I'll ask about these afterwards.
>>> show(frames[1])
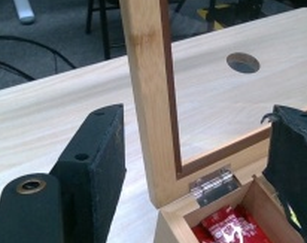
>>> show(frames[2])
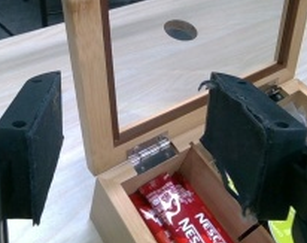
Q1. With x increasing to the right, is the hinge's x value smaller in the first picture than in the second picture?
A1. no

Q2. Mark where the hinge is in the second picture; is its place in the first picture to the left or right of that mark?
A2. right

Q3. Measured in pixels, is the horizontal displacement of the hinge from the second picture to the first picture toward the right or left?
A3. right

